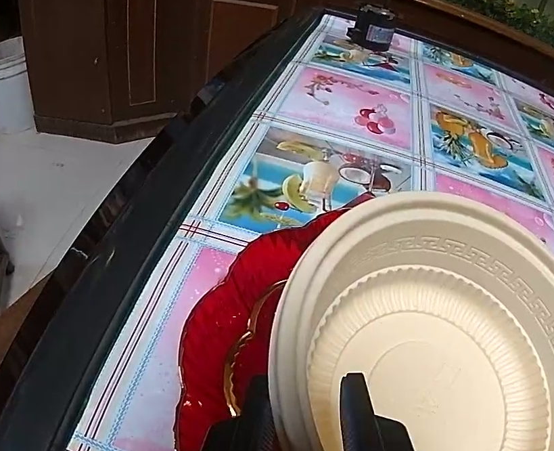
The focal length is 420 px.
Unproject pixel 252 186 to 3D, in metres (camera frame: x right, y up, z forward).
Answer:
(-0.017, 0.027, 0.292)

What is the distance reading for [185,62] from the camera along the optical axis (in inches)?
56.87

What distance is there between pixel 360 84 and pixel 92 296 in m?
0.365

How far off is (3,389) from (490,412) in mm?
231

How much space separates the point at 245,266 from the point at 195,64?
1.433 m

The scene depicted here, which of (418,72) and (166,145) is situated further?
(418,72)

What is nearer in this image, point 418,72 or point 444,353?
point 444,353

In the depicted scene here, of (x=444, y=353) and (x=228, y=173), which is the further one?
(x=228, y=173)

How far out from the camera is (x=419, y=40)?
628mm

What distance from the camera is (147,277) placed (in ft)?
0.732

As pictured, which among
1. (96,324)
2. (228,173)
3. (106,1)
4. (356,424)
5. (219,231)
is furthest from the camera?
(106,1)

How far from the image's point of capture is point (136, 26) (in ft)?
4.254

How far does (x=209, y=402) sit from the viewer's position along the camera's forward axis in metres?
0.143

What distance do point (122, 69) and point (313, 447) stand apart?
154.7 centimetres

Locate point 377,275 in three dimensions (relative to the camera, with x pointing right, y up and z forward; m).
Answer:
(0.040, -0.020, 0.163)

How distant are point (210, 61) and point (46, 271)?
0.906 meters

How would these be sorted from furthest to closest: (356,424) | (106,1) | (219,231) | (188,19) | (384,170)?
(188,19)
(106,1)
(384,170)
(219,231)
(356,424)

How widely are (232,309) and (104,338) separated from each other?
7.3 cm

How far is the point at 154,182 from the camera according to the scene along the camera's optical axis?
27.9 cm

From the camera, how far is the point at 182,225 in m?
0.255

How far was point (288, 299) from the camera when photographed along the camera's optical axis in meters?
0.123

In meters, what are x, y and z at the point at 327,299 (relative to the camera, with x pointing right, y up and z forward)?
(0.017, -0.025, 0.142)

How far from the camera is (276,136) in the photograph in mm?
343
